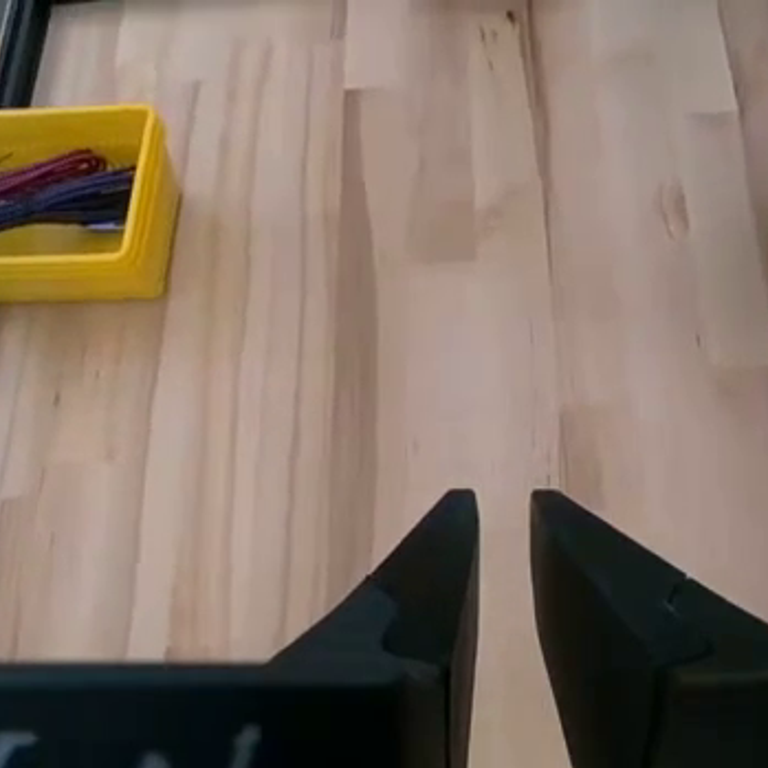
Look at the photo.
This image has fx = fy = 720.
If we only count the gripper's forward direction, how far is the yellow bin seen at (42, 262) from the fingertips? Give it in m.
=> Around 0.322 metres to go.
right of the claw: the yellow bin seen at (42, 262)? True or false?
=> false
